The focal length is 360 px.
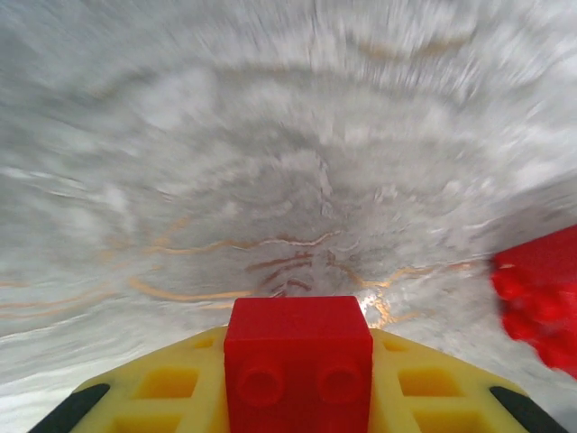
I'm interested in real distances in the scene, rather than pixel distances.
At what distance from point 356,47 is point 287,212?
55mm

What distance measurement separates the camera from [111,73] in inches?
4.16

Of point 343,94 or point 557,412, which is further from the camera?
point 557,412

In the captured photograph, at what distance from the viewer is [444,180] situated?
0.117 metres

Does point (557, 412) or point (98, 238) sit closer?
point (98, 238)

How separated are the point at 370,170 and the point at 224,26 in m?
0.063

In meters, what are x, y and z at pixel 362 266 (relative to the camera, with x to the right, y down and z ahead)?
(0.024, 0.017, 0.121)

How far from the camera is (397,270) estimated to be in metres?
0.121

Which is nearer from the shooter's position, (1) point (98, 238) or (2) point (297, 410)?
(2) point (297, 410)

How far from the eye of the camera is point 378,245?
0.120 meters

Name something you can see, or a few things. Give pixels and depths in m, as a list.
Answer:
- small red brick (297, 346): 0.072 m

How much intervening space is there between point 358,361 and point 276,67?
8.5cm

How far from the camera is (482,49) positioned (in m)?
0.110

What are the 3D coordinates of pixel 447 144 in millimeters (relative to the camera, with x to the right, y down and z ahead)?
(50, -23, 115)

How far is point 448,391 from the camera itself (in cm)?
6.3

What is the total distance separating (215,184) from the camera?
0.113m

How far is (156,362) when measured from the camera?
0.071m
